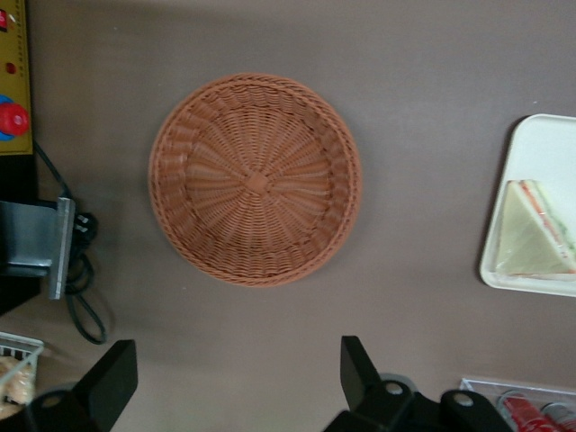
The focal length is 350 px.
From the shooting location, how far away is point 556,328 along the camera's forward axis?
1.877 ft

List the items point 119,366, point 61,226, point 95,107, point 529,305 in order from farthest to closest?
point 529,305, point 95,107, point 61,226, point 119,366

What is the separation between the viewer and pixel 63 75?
511 mm

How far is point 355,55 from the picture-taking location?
49.0 cm

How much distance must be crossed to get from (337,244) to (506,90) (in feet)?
1.066

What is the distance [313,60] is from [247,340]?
1.502ft

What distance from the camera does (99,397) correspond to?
0.368 feet

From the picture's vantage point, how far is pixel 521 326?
574mm

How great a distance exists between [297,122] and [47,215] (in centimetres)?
38.8

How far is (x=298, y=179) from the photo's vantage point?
51.8cm

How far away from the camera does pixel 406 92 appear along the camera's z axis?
0.499 metres

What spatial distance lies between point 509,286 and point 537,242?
0.108m

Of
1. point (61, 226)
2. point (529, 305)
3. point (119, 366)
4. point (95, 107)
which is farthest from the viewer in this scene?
point (529, 305)

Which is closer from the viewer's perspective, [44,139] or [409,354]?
[44,139]

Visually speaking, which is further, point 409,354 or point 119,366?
point 409,354

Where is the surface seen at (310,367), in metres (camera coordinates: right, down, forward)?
(0.035, 0.256, 0.605)

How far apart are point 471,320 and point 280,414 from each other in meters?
0.372

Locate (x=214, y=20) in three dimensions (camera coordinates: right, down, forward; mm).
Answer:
(-107, -281, 487)

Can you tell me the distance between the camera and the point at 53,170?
541 mm

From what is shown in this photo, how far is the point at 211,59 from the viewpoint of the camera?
49.8cm

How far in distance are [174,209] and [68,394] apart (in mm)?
428

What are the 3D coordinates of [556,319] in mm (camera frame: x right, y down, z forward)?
(436, 161, 569)
